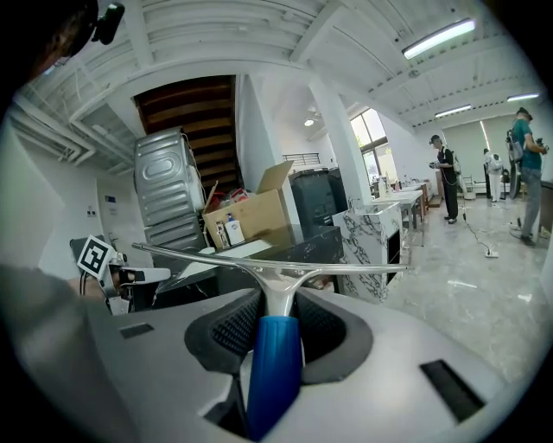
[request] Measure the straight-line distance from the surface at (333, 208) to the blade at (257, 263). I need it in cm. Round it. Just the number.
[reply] 164
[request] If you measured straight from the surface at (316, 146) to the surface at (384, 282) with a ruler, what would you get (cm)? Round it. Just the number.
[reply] 494
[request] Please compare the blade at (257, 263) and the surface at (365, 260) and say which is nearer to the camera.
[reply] blade at (257, 263)
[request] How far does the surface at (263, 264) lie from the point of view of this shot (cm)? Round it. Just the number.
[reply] 13
